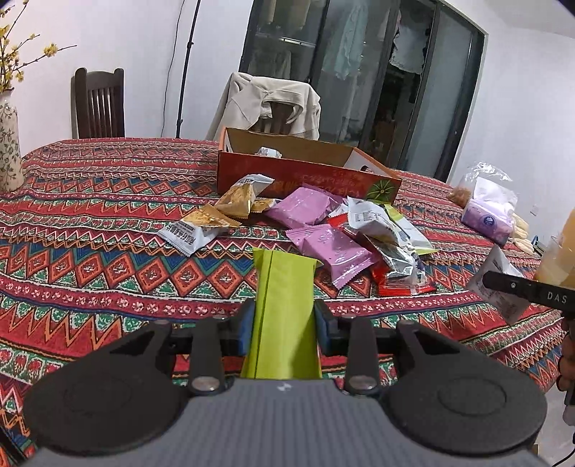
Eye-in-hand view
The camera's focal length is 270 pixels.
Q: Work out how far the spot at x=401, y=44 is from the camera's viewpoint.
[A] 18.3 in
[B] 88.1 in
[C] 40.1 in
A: B
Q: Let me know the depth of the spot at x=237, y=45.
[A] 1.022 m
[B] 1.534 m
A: B
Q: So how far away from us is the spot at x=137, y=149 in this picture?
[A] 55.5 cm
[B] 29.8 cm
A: A
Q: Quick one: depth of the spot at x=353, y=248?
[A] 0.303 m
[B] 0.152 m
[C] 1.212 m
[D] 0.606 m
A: A
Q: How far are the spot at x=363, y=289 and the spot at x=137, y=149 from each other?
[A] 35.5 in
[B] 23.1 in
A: B
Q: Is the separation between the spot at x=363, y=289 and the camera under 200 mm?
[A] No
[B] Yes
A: A
